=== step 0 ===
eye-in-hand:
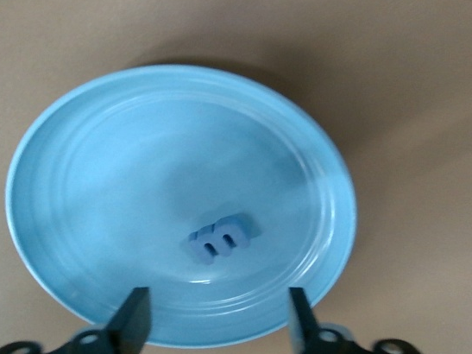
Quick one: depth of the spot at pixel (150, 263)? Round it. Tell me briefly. Estimated at 22 centimetres.
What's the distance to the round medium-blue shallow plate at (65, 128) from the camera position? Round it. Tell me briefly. Looks like 17 centimetres.
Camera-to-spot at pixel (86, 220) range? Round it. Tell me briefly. The depth is 21 centimetres.
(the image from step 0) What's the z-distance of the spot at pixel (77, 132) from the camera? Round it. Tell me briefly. It's roughly 18 centimetres from the lens.
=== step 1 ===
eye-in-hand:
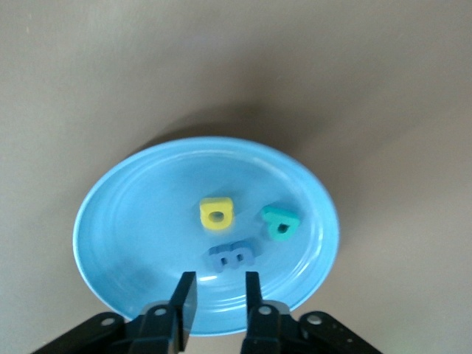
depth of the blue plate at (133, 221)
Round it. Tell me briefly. I'd estimate 21 centimetres.
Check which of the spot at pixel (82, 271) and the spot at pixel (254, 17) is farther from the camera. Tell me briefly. Farther: the spot at pixel (82, 271)
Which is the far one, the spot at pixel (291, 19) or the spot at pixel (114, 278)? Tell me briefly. It's the spot at pixel (114, 278).
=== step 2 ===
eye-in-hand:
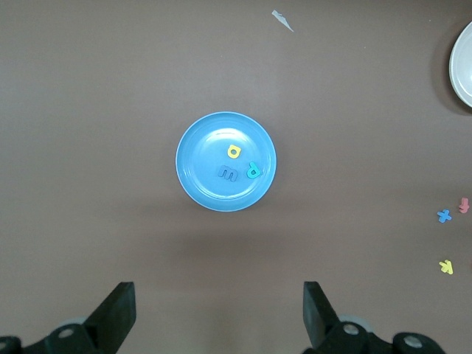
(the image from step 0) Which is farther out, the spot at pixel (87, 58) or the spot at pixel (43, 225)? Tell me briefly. It's the spot at pixel (43, 225).
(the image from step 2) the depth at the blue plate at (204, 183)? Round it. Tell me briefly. It's roughly 58 centimetres from the lens.
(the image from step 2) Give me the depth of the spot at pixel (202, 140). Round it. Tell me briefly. It's 57 centimetres away.
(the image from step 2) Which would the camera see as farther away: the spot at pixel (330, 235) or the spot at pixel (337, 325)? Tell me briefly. The more distant is the spot at pixel (330, 235).
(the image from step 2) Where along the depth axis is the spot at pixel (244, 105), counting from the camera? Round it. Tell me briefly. Maybe 57 centimetres.
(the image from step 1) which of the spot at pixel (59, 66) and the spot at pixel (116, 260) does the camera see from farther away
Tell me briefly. The spot at pixel (116, 260) is deeper.
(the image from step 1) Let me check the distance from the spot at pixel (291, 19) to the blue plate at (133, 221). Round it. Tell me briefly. ~17 centimetres
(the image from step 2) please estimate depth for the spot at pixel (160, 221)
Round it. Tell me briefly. 60 centimetres from the camera.
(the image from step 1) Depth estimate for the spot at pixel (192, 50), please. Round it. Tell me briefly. Looks like 17 centimetres.
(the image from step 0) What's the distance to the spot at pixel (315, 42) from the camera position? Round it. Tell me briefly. Around 17 centimetres.
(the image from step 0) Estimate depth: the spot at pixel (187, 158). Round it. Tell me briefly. Maybe 19 centimetres.
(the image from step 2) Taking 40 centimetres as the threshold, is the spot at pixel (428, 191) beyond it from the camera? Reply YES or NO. YES
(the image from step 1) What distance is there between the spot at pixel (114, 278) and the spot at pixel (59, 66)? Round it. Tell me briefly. Approximately 16 centimetres.
